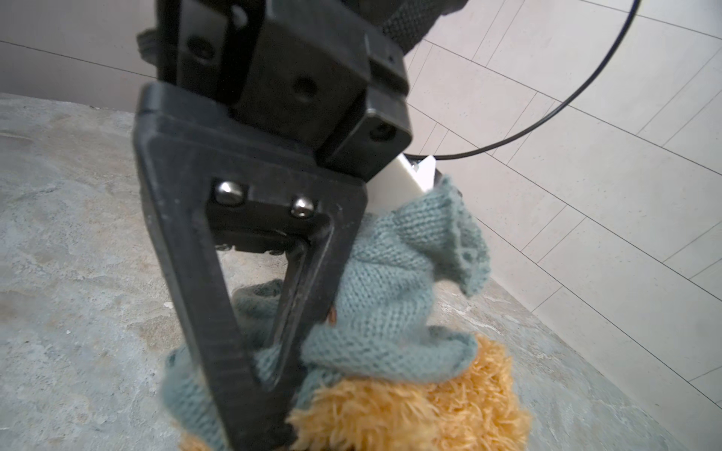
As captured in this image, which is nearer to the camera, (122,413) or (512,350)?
(122,413)

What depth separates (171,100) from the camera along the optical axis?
0.202 ft

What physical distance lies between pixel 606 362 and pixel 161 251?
0.731m

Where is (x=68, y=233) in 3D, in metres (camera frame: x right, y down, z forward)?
(-0.282, -0.010, 0.256)

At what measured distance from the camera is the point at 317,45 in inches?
2.39

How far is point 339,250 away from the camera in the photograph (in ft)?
0.280

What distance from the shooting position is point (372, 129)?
77 mm

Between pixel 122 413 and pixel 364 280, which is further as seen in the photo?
pixel 122 413

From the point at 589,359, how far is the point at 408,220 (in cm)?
67.1

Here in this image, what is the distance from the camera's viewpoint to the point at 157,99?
6.0 cm

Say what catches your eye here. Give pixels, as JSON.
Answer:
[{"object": "blue-grey knitted garment", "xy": [390, 292]}]

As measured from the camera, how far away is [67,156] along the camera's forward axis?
1.074 feet

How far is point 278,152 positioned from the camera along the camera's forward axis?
0.246ft

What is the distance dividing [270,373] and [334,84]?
0.255 feet

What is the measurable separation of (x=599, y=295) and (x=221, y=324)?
2.211 feet

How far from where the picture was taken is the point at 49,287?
0.216 metres

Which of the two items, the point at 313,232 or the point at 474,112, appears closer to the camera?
the point at 313,232

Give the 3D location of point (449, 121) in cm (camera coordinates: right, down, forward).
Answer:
(25.3, -28.1, 62.9)
